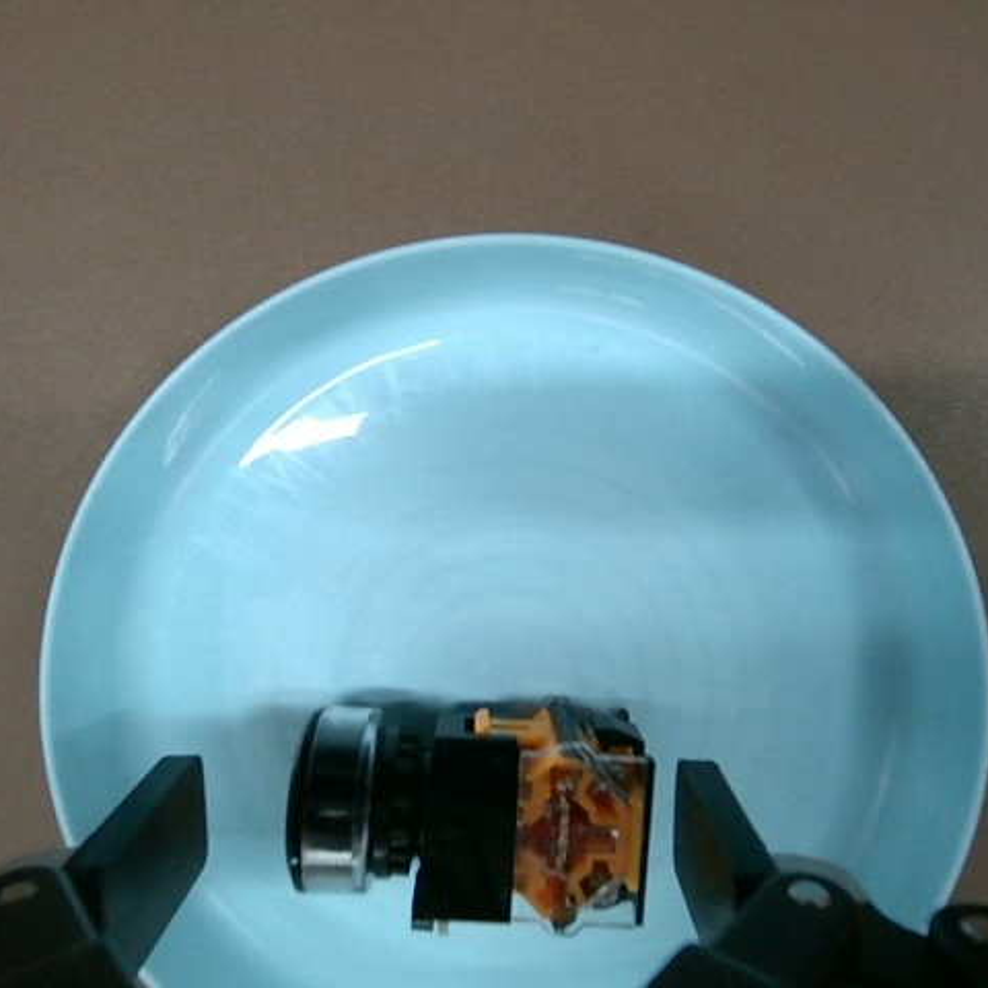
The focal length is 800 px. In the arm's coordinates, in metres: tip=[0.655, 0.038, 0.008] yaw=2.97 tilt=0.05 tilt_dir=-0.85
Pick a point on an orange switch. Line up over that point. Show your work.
Orange switch: pixel (474, 840)
Going straight down, the gripper lands at: (440, 804)
Gap right in the picture ≈ 0.008 m
Gap up in the picture ≈ 0.001 m
Picture right, in the arm's axes = (cos(yaw), sin(yaw)) = (cos(2.97), sin(2.97)) = (-0.985, 0.171)
Picture up, in the arm's axes = (-sin(yaw), cos(yaw)) = (-0.171, -0.985)
Move = gap right × picture right + gap up × picture up = 0.008 × (-0.985, 0.171) + 0.001 × (-0.171, -0.985) = (-0.008, 0.000) m
Goal = tip + move = (0.655, 0.038) + (-0.008, 0.000) = (0.647, 0.038) m
Distance to move = √((-0.008)² + 0.000²) = 0.008 m
Lined up before moving (within 0.02 m)? 0.008 < 0.02, so yes
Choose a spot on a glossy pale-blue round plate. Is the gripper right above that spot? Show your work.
Glossy pale-blue round plate: pixel (505, 476)
Going straight down, the gripper lands at: (440, 804)
Gap right in the picture ≈ 0.015 m
Gap up in the picture ≈ 0.067 m
Picture right, in the arm's axes = (cos(yaw), sin(yaw)) = (cos(2.97), sin(2.97)) = (-0.985, 0.171)
Picture up, in the arm's axes = (-sin(yaw), cos(yaw)) = (-0.171, -0.985)
Move = gap right × picture right + gap up × picture up = 0.015 × (-0.985, 0.171) + 0.067 × (-0.171, -0.985) = (-0.026, -0.063) m
Goal = tip + move = (0.655, 0.038) + (-0.026, -0.063) = (0.629, -0.025) m
Distance to move = √((-0.026)² + (-0.063)²) = 0.068 m
Lined up (within 0.02 m)? 0.068 ≥ 0.02, so no
